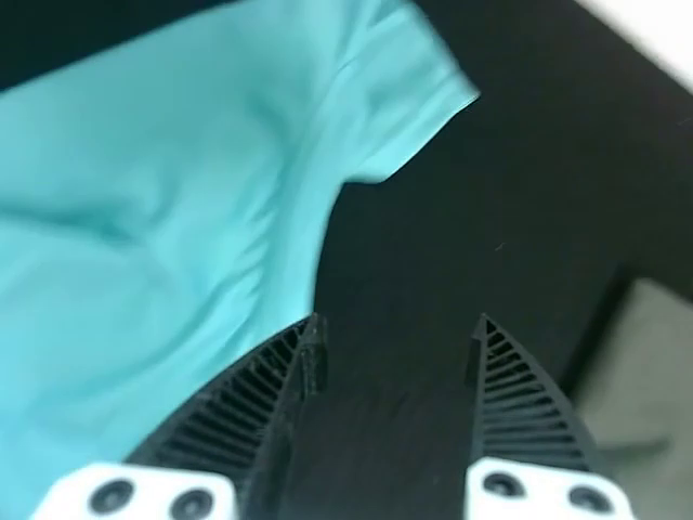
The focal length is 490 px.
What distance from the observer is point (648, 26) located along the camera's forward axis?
0.981 feet

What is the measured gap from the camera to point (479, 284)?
0.262m

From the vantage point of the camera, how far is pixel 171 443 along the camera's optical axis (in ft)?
0.284

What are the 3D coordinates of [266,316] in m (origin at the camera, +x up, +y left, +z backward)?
(-0.028, 0.045, -0.239)

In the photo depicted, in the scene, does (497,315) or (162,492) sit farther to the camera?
(497,315)

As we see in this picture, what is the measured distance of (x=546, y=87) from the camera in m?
0.283

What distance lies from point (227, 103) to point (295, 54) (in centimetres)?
4.4

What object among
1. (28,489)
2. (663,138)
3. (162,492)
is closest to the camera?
(162,492)

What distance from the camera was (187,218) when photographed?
0.239 m

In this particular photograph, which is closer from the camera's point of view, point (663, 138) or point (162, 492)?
point (162, 492)

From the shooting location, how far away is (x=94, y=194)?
0.764 ft

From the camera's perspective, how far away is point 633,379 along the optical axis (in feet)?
0.873

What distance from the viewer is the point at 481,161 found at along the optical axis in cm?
27.0

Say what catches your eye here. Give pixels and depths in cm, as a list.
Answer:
- grey shirt (638, 368): 26.7 cm

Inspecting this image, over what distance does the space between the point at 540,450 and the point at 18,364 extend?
22.6 cm

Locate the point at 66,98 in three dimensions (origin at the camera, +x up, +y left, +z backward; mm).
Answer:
(78, 141, -235)

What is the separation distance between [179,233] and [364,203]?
0.094 meters

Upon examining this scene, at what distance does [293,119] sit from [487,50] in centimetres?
11.9
